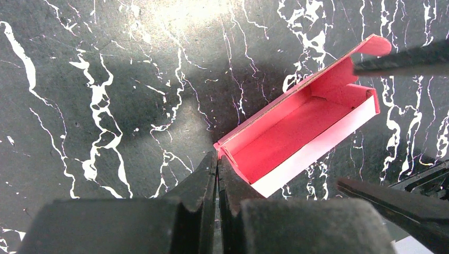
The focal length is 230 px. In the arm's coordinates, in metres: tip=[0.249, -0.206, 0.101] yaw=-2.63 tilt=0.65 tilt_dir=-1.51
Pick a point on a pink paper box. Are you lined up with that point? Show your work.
Pink paper box: at (307, 120)
Going straight down, the gripper lands at: (191, 122)
Offset right in the image ≈ 0.099 m
Offset up in the image ≈ 0.006 m
Image right, in the arm's axes = (cos(yaw), sin(yaw)) = (cos(-2.63), sin(-2.63)) = (-0.872, -0.490)
Image up, in the arm's axes = (-sin(yaw), cos(yaw)) = (0.490, -0.872)
Move = offset right * image right + offset up * image up = 0.099 * (-0.872, -0.490) + 0.006 * (0.490, -0.872) = (-0.083, -0.054) m
Target = tip + move = (0.249, -0.206) + (-0.083, -0.054) = (0.166, -0.260) m
Length of the move = sqrt((-0.083)^2 + (-0.054)^2) = 0.099 m
Lined up (within 0.02 m)? 0.099 >= 0.02, so no
